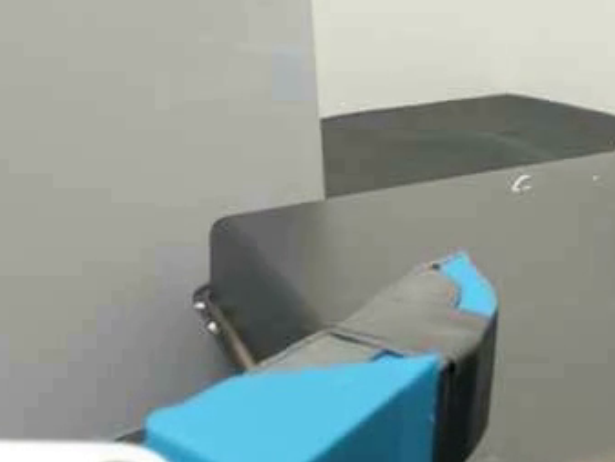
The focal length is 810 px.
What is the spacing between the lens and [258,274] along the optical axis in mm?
383

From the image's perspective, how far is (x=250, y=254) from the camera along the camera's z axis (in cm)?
39.7

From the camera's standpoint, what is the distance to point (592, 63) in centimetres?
130.2

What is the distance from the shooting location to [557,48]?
1.353 meters

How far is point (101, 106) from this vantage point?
42.9cm

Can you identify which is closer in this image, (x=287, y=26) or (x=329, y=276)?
(x=329, y=276)

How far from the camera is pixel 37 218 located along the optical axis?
429 millimetres

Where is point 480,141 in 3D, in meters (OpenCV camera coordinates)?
(0.246, -0.127, 1.139)

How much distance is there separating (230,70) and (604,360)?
0.882 ft

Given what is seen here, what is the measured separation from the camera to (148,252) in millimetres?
460

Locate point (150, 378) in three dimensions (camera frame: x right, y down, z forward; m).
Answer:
(-0.089, 0.084, 0.478)

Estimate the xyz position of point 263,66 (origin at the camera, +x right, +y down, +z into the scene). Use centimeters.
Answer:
(-2.5, -9.4, 46.6)

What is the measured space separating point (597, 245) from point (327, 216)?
13.9 cm

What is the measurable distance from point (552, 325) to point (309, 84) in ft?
0.782

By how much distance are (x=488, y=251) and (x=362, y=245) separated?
0.197ft

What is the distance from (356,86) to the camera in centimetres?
136.2

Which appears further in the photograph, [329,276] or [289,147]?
[289,147]

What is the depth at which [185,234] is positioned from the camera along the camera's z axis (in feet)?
1.534

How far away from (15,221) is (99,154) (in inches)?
2.09

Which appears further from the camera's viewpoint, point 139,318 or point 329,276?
point 139,318

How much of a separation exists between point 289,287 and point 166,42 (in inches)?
6.41
